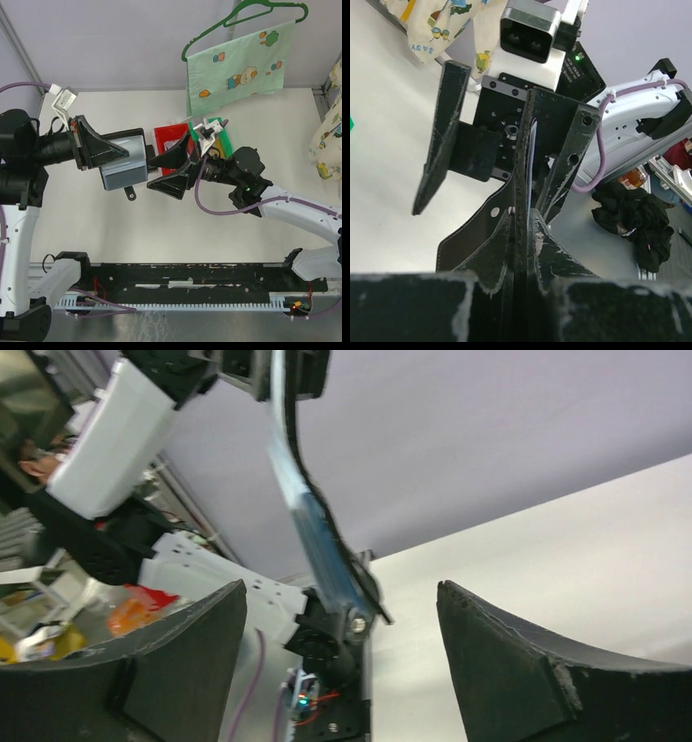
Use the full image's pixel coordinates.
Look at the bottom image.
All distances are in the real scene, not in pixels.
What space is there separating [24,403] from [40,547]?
274 mm

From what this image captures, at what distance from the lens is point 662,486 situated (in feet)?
1.817

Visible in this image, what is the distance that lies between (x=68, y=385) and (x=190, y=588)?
1.510 feet

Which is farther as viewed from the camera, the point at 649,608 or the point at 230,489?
the point at 230,489

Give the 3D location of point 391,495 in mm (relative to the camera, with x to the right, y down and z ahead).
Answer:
(95, -105, 709)

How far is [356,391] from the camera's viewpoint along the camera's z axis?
60.0 cm

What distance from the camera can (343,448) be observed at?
2.164 feet

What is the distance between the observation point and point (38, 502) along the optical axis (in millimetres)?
345

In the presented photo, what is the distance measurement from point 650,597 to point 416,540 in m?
0.409

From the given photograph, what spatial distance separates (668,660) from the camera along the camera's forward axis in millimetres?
370

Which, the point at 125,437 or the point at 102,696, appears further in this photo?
the point at 125,437

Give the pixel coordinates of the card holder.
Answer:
[320, 550]

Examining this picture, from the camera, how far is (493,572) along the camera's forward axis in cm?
57.1

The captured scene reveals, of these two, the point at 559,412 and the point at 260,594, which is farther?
the point at 559,412

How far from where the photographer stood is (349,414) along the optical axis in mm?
623

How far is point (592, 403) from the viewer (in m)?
0.584

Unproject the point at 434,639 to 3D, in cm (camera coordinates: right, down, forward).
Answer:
(13.3, 13.7, 52.4)

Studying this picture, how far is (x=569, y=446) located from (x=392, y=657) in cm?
48.7
